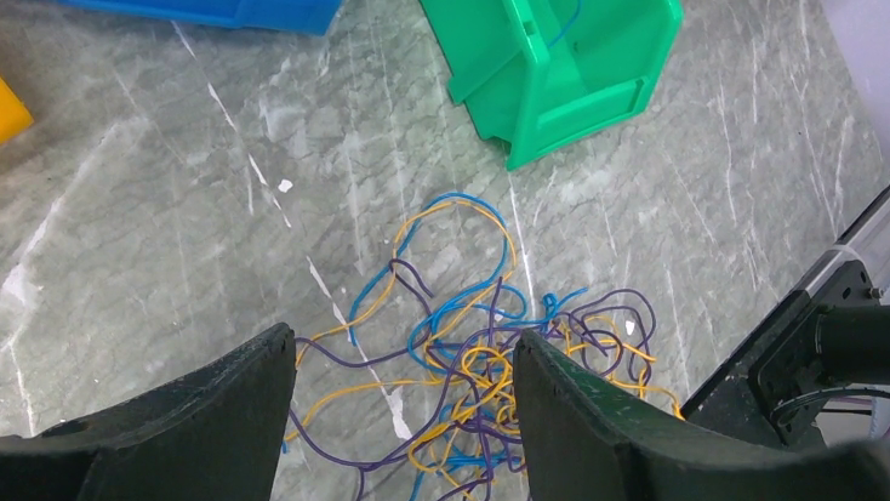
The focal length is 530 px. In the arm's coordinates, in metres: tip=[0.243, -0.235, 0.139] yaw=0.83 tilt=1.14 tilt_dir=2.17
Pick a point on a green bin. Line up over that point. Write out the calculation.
Green bin: pixel (518, 44)
Where the gripper would land: (301, 354)
Gap right in the image ≈ 0.076 m
Gap up in the image ≈ 0.147 m
Image right, in the arm's axes = (cos(yaw), sin(yaw)) = (cos(0.83), sin(0.83)) = (0.675, 0.738)
Image up, in the arm's axes = (-sin(yaw), cos(yaw)) = (-0.738, 0.675)
Move = gap right * image right + gap up * image up = 0.076 * (0.675, 0.738) + 0.147 * (-0.738, 0.675) = (-0.057, 0.155) m
Target = tip + move = (0.243, -0.235) + (-0.057, 0.155) = (0.186, -0.080) m
Length of the move = sqrt((-0.057)^2 + 0.155^2) = 0.165 m
Lined up to begin with (within 0.02 m)? 0.165 >= 0.02, so no
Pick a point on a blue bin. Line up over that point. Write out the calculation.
Blue bin: pixel (289, 5)
Where the gripper would land: (301, 354)
Gap right in the image ≈ -0.026 m
Gap up in the image ≈ 0.152 m
Image right, in the arm's axes = (cos(yaw), sin(yaw)) = (cos(0.83), sin(0.83)) = (0.675, 0.738)
Image up, in the arm's axes = (-sin(yaw), cos(yaw)) = (-0.738, 0.675)
Move = gap right * image right + gap up * image up = -0.026 * (0.675, 0.738) + 0.152 * (-0.738, 0.675) = (-0.130, 0.083) m
Target = tip + move = (0.243, -0.235) + (-0.130, 0.083) = (0.113, -0.152) m
Length of the move = sqrt((-0.130)^2 + 0.083^2) = 0.154 m
Lined up to begin with (within 0.02 m)? 0.154 >= 0.02, so no
